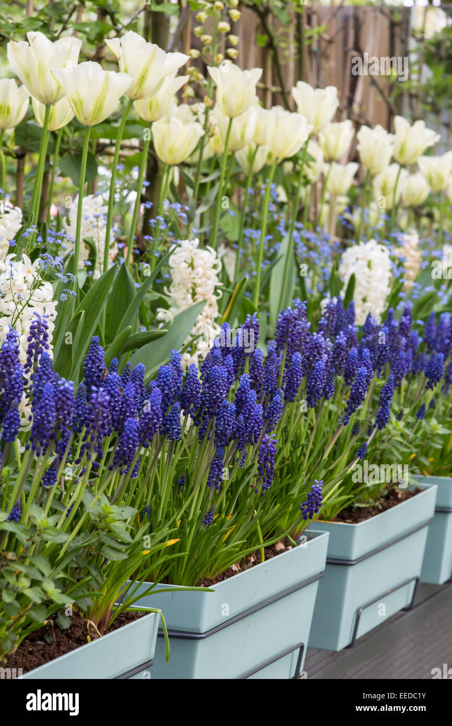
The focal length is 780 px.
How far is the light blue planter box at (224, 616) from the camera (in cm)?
132.3
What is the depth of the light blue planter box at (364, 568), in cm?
174.8
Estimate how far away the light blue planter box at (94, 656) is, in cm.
106.0
